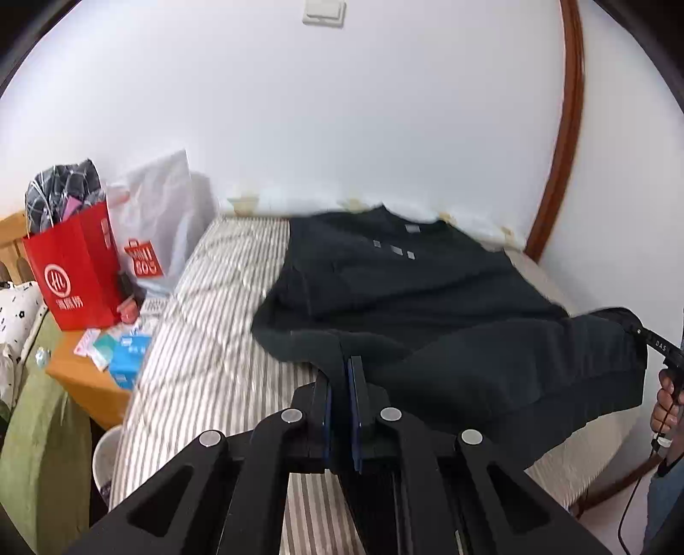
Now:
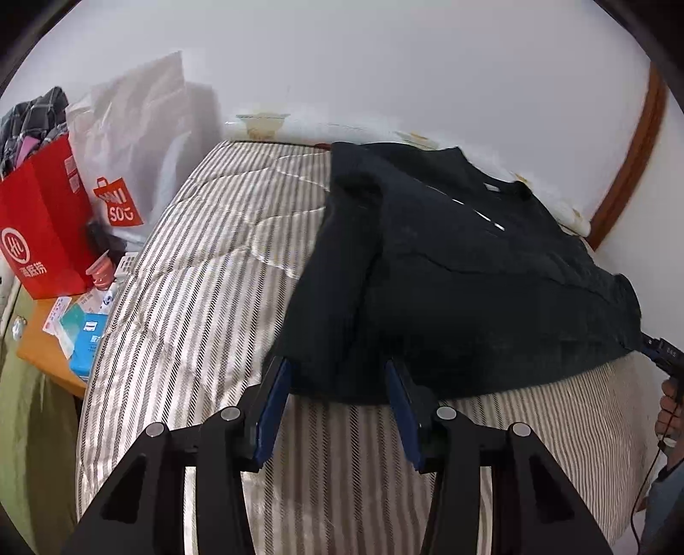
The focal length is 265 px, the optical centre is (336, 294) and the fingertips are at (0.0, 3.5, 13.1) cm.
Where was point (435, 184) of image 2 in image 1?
[362, 233]
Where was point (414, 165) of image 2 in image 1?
[347, 222]
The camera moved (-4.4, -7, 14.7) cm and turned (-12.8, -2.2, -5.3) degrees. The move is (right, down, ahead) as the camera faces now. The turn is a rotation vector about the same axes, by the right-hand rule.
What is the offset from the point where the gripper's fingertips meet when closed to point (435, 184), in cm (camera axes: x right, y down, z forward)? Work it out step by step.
Same point in image 1: (362, 233)
Lens distortion: too large to triangulate
Depth ~ 29.1 cm
Right of the camera ~ 12.3 cm
Down from the camera ~ -13.7 cm
Offset = (right, down, depth) - fingertips = (12.3, -13.7, 29.1) - (0.0, 3.5, 13.1) = (12.3, -17.2, 16.0) cm
Would the fingertips close on that exact spot? no
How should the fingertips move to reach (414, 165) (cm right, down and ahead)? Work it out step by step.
Same point in image 1: (347, 222)
Lens distortion: too large to triangulate
Depth ~ 28.8 cm
Right of the camera ~ 9.7 cm
Down from the camera ~ -16.0 cm
Offset = (right, down, depth) - fingertips = (9.7, -16.0, 28.8) - (0.0, 3.5, 13.1) = (9.7, -19.5, 15.7) cm
Would the fingertips close on that exact spot? no
